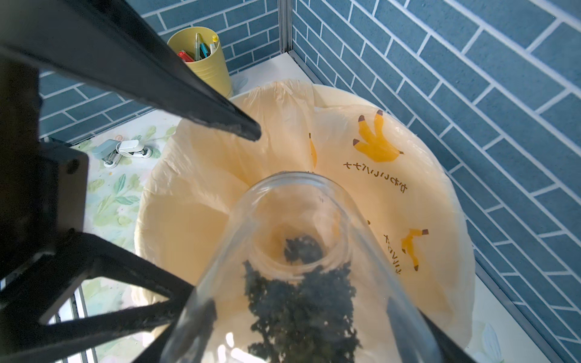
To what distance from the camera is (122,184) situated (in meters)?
0.490

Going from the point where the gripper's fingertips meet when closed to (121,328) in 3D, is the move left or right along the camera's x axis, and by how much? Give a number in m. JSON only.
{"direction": "left", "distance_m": 0.072}

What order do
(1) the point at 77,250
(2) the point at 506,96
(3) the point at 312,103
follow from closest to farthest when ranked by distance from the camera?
(1) the point at 77,250 → (3) the point at 312,103 → (2) the point at 506,96

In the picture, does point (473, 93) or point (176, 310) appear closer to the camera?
point (176, 310)

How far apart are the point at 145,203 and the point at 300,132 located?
0.168 metres

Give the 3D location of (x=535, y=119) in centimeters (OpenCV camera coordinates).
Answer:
(33.2, -8.9, 27.9)

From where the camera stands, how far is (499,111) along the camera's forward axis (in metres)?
0.306

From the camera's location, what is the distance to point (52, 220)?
0.093 meters

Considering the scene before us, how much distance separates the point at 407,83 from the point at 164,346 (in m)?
0.498

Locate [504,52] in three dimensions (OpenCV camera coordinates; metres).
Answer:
(0.281, -0.169, 0.271)

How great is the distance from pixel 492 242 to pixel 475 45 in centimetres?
34.1

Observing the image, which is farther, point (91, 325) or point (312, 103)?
point (312, 103)

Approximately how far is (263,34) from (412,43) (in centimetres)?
46.9

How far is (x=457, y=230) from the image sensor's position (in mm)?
163

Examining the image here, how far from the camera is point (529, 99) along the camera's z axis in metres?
0.275

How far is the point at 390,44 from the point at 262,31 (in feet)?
1.385

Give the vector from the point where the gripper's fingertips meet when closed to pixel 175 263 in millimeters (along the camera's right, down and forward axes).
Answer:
(-98, 7, 73)

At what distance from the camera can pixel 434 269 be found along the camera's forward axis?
6.84 inches

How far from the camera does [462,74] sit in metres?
0.322

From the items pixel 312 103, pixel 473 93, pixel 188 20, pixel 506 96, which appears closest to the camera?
pixel 312 103

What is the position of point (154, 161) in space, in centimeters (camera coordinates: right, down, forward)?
(-35.3, -6.2, 51.8)

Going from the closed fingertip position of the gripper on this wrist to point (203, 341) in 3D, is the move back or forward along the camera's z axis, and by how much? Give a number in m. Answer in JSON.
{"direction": "back", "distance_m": 0.022}

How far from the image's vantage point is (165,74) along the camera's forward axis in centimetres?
6.8

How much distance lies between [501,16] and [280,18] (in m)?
0.553

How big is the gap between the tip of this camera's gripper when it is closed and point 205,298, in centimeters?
4.8

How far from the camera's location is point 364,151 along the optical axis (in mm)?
242

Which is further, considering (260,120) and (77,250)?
(260,120)
